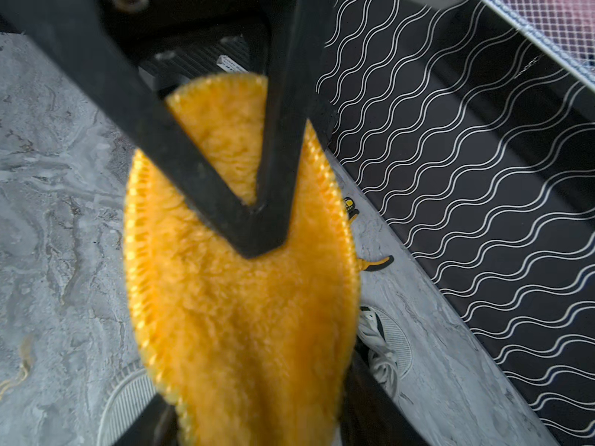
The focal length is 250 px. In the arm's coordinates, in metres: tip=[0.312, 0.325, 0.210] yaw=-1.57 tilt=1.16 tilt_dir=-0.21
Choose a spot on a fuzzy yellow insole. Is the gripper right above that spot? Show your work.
Fuzzy yellow insole: at (243, 309)
Spot straight below the gripper: (273, 360)
Error right in the image ~ -0.022 m
Error up in the image ~ 0.008 m
Image right, in the arm's axes = (cos(yaw), sin(yaw)) = (cos(-1.57), sin(-1.57)) = (0.001, -1.000)
Image up, in the arm's axes = (-sin(yaw), cos(yaw)) = (1.000, 0.001)
Move = error right * image right + error up * image up = -0.022 * (0.001, -1.000) + 0.008 * (1.000, 0.001) = (0.008, 0.022) m
Goal = tip + move = (0.312, 0.325) + (0.008, 0.022) = (0.320, 0.347) m
Distance to move = sqrt(0.008**2 + 0.022**2) = 0.023 m
Lined up (within 0.02 m)? 0.023 >= 0.02, so no
